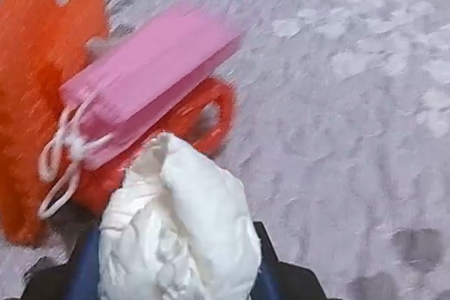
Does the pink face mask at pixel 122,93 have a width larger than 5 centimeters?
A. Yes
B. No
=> B
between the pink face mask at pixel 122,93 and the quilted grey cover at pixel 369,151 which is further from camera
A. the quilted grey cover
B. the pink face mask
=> A
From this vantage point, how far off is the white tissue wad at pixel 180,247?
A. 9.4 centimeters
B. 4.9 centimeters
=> A
